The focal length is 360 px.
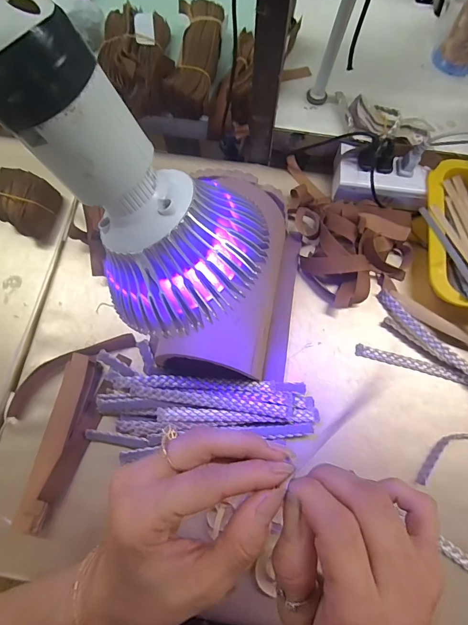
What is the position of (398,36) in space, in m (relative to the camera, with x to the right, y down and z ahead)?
(0.248, -0.415, 0.539)

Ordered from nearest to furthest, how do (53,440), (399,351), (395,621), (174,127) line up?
1. (395,621)
2. (53,440)
3. (399,351)
4. (174,127)

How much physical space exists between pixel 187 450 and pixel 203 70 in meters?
0.469

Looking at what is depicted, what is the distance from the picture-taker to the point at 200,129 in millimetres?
499

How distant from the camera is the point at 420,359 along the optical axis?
16.78 inches

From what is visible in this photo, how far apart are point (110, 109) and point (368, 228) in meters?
0.380

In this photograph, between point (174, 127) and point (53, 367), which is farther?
point (174, 127)

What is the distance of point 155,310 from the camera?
16.7cm

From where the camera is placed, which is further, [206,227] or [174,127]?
[174,127]

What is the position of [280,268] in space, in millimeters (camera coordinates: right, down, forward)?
(57, -54, 443)

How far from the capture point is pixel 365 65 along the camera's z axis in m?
0.519

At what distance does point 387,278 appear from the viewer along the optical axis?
0.449 m

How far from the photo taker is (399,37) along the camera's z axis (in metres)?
0.538

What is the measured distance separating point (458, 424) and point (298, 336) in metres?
0.196

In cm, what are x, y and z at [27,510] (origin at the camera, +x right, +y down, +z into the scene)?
(-20.5, 19.7, 36.3)

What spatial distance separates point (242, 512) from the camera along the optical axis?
6.89 inches

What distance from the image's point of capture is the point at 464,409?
1.350ft

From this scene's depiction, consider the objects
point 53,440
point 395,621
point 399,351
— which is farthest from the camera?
point 399,351

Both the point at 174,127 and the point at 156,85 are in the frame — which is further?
the point at 174,127

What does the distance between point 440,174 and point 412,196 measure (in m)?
0.042

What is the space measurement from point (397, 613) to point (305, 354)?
11.28 inches

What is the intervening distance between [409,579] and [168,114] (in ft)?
1.753

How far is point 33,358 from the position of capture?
1.400ft
